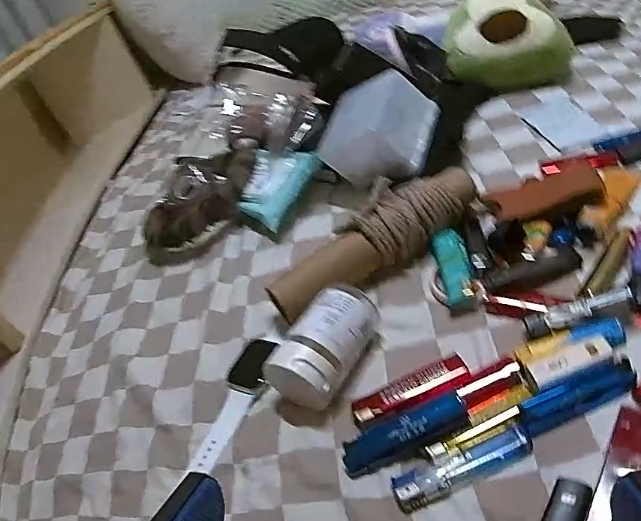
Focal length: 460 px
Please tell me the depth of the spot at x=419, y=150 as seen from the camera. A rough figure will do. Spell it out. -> seventeen inches
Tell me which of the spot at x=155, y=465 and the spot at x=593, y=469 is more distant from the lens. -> the spot at x=155, y=465
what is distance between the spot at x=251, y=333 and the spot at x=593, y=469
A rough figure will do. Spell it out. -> eleven inches
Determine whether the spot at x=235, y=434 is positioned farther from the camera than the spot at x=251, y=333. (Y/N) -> N
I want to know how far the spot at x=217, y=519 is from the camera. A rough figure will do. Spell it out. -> four inches
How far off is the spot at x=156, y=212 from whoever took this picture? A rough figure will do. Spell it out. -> twenty-one inches
